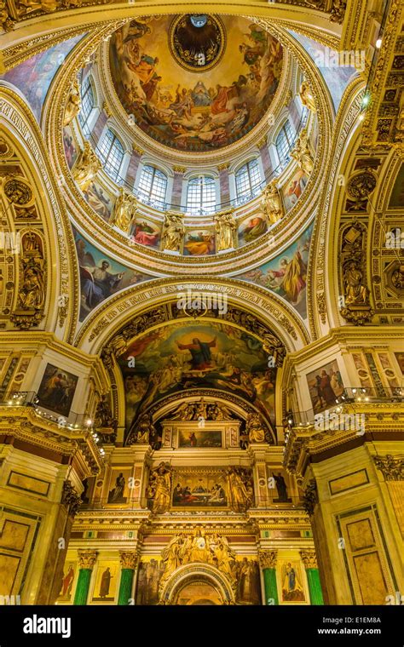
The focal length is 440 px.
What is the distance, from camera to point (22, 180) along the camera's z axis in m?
14.0

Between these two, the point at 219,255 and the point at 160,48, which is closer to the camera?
the point at 219,255

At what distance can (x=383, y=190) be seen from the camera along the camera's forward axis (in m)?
13.5

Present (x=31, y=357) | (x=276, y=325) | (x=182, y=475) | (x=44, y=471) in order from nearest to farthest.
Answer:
(x=44, y=471) → (x=31, y=357) → (x=276, y=325) → (x=182, y=475)

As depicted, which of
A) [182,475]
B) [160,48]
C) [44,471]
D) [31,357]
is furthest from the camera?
[160,48]

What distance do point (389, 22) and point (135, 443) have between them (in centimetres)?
1756

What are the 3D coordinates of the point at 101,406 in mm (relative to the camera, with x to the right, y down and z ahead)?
(-4363, 3620, 19188)

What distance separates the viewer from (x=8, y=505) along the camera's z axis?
10422 millimetres

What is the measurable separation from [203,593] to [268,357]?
30.6ft

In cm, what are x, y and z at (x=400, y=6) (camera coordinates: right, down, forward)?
(265, -424, 589)

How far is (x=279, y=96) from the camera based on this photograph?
20719 millimetres

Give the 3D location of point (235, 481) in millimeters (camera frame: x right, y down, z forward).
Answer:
(1438, 6753, 18812)

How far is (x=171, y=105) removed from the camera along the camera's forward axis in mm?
24125

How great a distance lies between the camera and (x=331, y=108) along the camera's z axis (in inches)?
557

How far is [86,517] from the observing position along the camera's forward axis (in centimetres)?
1703

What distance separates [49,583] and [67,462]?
9.45 ft

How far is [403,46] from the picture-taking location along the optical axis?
6258 millimetres

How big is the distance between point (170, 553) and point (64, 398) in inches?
302

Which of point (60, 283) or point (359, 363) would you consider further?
point (60, 283)

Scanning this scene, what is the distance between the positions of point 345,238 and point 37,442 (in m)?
11.4

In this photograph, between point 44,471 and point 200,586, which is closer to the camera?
point 44,471

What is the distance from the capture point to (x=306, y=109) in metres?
17.7

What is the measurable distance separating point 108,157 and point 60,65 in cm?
651
